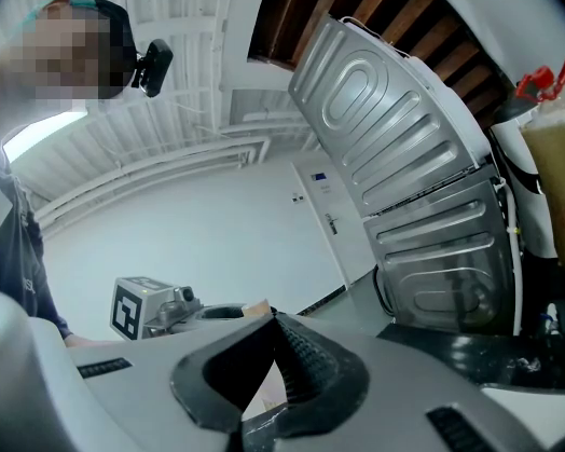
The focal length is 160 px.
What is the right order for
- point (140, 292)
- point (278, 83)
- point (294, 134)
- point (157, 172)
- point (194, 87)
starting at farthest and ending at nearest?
point (294, 134)
point (157, 172)
point (278, 83)
point (194, 87)
point (140, 292)

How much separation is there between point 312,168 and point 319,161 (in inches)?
10.34

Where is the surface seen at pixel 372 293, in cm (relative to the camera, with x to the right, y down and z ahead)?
(136.1, 101.6, 217.7)

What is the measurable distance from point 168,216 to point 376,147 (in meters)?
2.085

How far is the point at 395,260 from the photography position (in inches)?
22.88

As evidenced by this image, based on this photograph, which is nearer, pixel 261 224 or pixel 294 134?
pixel 261 224

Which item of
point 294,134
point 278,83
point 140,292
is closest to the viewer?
point 140,292

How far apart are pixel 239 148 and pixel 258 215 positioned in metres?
0.887

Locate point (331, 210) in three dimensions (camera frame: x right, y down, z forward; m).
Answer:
(0.754, -0.232, 2.446)

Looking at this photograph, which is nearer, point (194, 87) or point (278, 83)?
point (194, 87)

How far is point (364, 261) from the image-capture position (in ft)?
7.904

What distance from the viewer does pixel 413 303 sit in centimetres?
53.1

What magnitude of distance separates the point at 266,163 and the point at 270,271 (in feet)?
5.062

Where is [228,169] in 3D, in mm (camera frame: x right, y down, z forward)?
(-744, -774, 2105)

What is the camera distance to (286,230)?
2126mm

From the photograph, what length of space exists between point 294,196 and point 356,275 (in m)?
1.500

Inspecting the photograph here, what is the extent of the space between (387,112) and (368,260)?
2.441m

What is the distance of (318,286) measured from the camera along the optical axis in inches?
81.28

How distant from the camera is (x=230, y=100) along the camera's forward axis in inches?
51.03

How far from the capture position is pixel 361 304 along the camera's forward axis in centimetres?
217.0

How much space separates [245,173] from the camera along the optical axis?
85.60 inches

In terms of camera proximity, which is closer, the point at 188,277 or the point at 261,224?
the point at 188,277

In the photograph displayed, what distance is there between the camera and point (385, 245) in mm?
609
